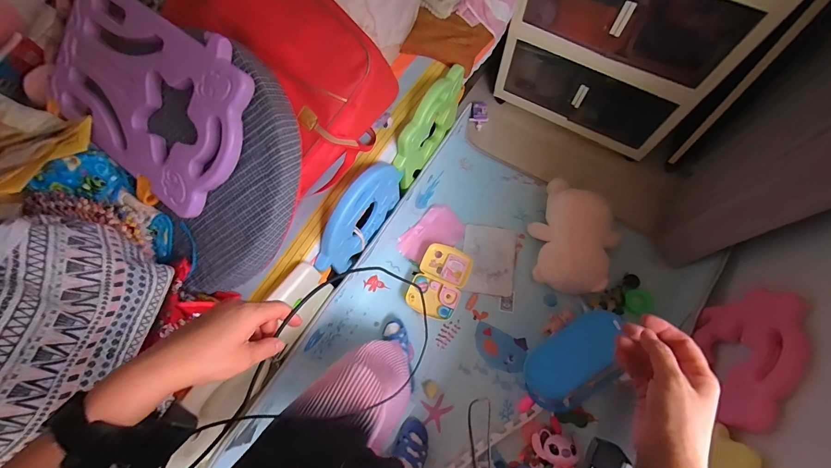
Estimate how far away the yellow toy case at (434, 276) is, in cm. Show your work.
Opposite edges: (458, 250), (427, 316)
Real size ≈ 28.7 cm
Apparent size = √((458 - 427)² + (316 - 250)²) = 73 px
Focal length ≈ 350 px
Depth = focal length × real size / apparent size = 350 × 28.7 / 73 = 137.6 cm
